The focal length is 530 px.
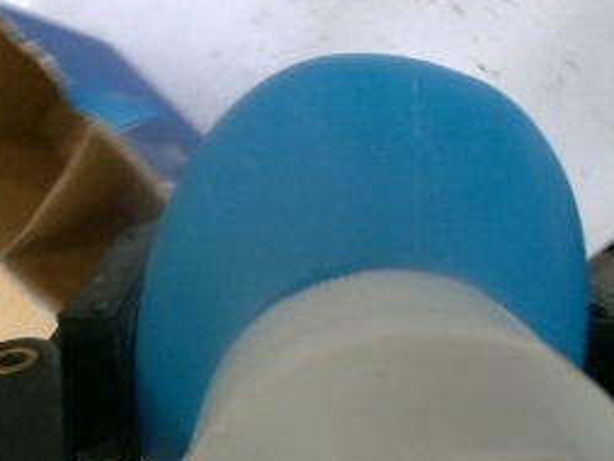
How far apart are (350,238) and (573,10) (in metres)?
0.383

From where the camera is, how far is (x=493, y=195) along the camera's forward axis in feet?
0.288

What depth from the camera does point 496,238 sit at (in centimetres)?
8.5

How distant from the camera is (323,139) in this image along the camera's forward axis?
0.088 meters

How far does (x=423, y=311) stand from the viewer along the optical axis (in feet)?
0.222

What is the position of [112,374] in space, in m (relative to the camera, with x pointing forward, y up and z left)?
(0.087, -0.024, 0.033)

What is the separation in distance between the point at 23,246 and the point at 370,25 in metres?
0.284

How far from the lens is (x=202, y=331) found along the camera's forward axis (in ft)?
0.274

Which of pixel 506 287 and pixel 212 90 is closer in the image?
pixel 506 287

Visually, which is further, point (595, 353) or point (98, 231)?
point (98, 231)

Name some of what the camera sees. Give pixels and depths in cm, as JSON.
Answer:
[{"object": "blue bottle", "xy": [370, 200], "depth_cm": 8.4}]

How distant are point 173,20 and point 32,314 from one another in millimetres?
304

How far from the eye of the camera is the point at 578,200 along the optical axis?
0.409m

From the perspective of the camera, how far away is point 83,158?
0.881 ft

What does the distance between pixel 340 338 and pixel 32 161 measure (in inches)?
15.34

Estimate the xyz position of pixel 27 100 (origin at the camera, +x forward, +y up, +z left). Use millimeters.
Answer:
(383, 99, 213)

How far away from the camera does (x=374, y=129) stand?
0.089 m

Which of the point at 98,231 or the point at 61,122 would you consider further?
the point at 61,122
